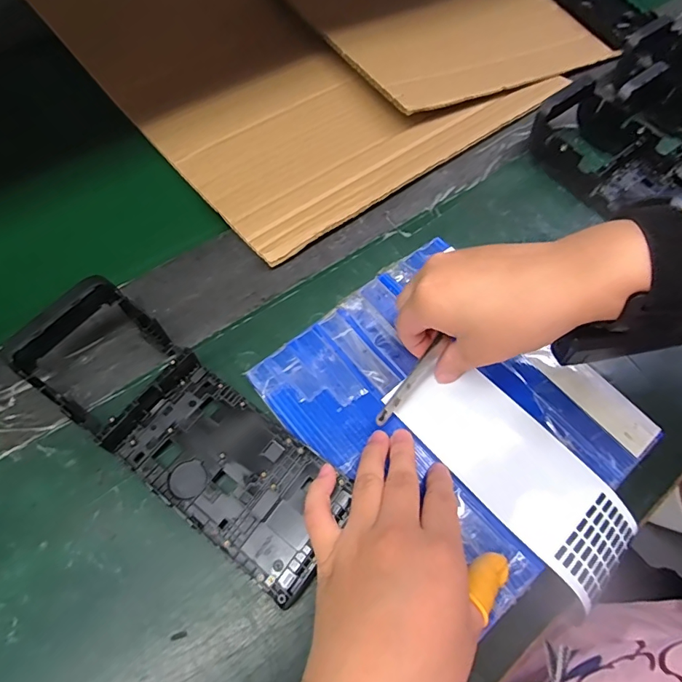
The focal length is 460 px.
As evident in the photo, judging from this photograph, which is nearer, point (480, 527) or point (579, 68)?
point (480, 527)

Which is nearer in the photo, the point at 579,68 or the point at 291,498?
the point at 291,498

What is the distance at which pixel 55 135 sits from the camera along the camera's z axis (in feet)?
1.72

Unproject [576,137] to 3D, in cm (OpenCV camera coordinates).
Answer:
(22.6, -19.5, 44.3)

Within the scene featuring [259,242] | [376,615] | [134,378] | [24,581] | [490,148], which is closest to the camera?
[376,615]

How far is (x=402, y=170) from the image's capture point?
1.295ft

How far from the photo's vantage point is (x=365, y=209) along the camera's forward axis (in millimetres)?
374

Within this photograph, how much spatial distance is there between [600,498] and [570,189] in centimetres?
27.0

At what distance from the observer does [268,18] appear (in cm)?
50.0

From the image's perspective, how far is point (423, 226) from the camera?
37.9 cm

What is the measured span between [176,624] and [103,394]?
0.14m

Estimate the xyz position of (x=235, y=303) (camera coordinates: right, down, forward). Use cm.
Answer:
(-7.8, -2.8, 33.6)

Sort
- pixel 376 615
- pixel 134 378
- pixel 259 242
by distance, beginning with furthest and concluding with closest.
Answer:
pixel 259 242, pixel 134 378, pixel 376 615

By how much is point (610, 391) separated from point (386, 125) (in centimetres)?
29.3

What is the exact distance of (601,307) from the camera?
0.22m

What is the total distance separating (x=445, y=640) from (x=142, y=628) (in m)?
0.16

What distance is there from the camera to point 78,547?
25.8 cm

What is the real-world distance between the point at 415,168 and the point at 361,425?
0.23 metres

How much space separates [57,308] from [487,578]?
286mm

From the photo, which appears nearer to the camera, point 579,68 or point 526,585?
point 526,585

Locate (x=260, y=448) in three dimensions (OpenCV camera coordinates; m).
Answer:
(-0.049, 0.065, 0.279)

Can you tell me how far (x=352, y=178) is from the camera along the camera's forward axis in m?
0.39

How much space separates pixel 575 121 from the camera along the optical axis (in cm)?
45.0
